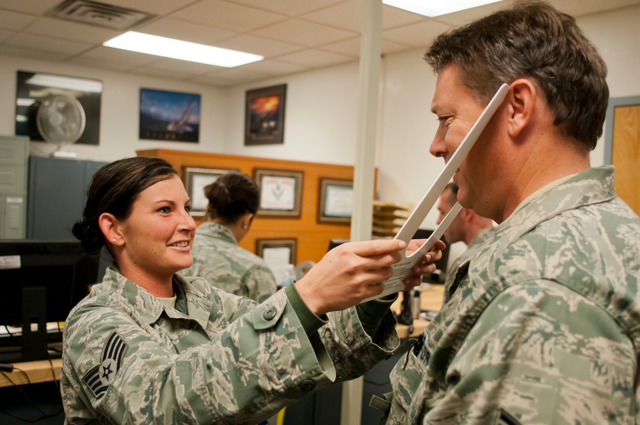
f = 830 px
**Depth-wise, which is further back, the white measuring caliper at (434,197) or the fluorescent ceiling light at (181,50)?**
The fluorescent ceiling light.

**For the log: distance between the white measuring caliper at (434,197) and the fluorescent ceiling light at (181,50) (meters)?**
3.44 metres.

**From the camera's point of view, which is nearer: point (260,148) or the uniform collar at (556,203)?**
The uniform collar at (556,203).

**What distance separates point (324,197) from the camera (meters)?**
4.05 metres.

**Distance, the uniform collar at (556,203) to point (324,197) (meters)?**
2.91 metres.

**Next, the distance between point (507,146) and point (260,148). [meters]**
4.28 metres.

